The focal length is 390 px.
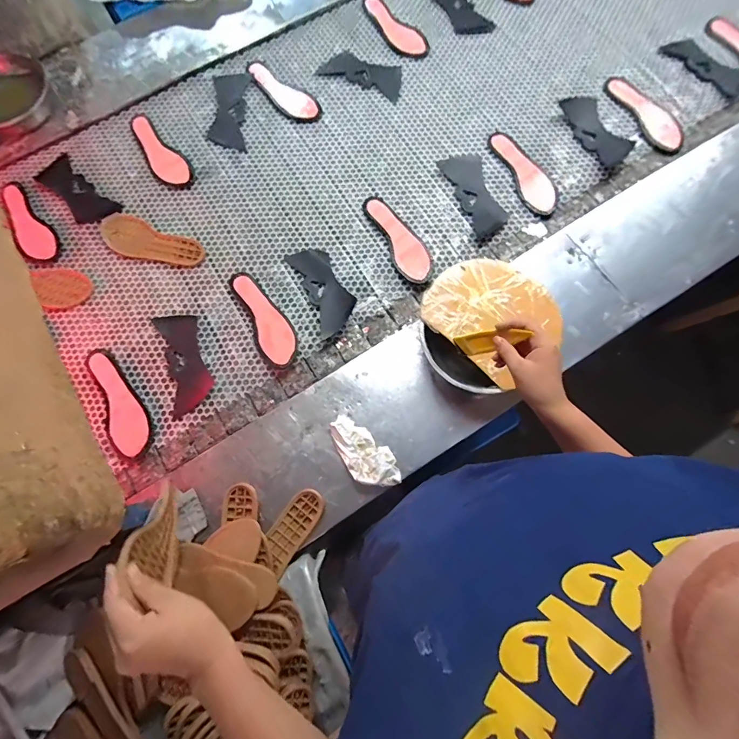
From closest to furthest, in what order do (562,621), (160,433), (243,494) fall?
(562,621), (243,494), (160,433)

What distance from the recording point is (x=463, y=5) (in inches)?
39.73

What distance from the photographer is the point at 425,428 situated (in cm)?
70.3

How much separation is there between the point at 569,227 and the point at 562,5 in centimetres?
68.1

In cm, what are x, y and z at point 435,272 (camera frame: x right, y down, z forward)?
(14.0, -20.5, 81.4)

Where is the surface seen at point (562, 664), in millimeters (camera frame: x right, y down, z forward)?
(93, 142, 185)

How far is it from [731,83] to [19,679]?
5.934 feet

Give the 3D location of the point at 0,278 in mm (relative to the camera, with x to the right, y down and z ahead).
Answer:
(-590, -146, 616)

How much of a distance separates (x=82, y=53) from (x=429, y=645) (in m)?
1.399

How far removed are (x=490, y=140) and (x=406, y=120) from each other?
0.204 meters

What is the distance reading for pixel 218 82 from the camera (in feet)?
3.095

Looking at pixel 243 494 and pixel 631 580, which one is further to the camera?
pixel 243 494

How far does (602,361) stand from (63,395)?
1.716m

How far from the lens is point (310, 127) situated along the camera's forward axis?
3.006 ft

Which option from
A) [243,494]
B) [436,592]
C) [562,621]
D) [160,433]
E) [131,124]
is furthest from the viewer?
[131,124]

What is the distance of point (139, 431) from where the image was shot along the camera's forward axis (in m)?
0.736

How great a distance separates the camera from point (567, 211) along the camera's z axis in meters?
0.838

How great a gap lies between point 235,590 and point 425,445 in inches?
14.83

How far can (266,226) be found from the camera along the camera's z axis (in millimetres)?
856

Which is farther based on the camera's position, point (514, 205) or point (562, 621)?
point (514, 205)

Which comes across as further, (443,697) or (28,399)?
(28,399)

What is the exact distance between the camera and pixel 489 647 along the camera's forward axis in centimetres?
20.9

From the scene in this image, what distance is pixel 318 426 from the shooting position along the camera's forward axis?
71.3cm
